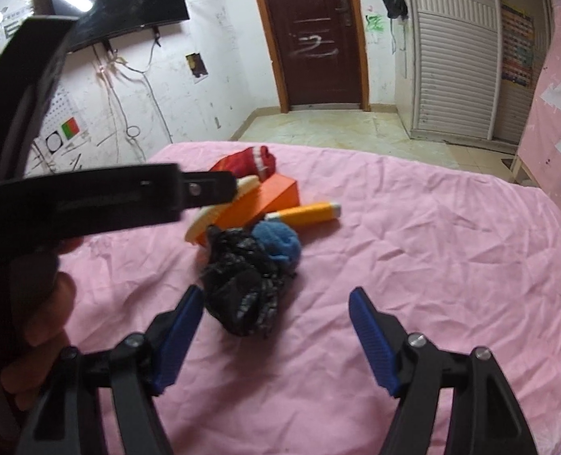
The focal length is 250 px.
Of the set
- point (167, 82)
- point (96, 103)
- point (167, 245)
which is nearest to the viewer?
point (167, 245)

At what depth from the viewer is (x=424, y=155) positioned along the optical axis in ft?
4.936

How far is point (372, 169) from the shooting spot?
22.8 cm

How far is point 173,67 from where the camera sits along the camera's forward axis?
1.180 metres

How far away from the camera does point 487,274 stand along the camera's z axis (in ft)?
0.420

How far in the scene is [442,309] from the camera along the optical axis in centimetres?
12.4

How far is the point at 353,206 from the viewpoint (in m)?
0.199

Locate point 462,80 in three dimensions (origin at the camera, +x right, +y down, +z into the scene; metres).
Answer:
(1.309, -1.059, 1.185)

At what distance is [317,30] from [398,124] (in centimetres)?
113.2

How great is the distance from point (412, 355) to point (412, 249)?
0.358 ft

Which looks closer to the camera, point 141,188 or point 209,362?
point 141,188

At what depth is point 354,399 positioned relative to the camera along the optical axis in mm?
101

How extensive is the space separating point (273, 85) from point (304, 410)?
259.0cm

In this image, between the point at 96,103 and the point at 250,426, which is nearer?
the point at 250,426

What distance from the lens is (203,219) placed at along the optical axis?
0.156 m

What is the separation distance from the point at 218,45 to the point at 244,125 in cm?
81.8

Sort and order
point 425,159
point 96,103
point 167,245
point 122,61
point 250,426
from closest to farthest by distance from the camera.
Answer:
point 250,426 < point 167,245 < point 96,103 < point 122,61 < point 425,159

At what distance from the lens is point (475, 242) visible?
14.8 centimetres

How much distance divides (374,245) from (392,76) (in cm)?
238.6

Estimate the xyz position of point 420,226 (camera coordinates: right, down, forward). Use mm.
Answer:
(108, -1, 171)

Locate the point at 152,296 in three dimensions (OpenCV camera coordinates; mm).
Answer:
(-98, 52, 167)

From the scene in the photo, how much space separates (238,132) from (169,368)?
88.56 inches
